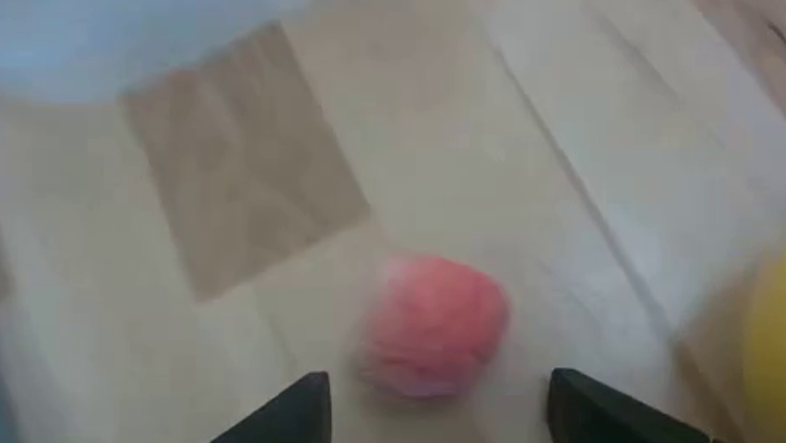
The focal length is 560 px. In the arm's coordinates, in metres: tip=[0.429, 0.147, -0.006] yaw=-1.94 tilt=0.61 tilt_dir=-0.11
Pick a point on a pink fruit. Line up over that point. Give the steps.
Pink fruit: at (429, 327)
Going straight down, the gripper lands at: (444, 390)
Offset right in the image ~ -0.002 m
Offset up in the image ~ 0.010 m
Image right, in the arm's axes = (cos(yaw), sin(yaw)) = (cos(-1.94), sin(-1.94)) = (-0.361, -0.933)
Image up, in the arm's axes = (-sin(yaw), cos(yaw)) = (0.933, -0.361)
Move = offset right * image right + offset up * image up = -0.002 * (-0.361, -0.933) + 0.010 * (0.933, -0.361) = (0.010, -0.002) m
Goal = tip + move = (0.429, 0.147) + (0.010, -0.002) = (0.439, 0.145) m
Distance to move = sqrt(0.010**2 + (-0.002)**2) = 0.010 m
Lined up to begin with (within 0.02 m)? 0.010 < 0.02, so yes
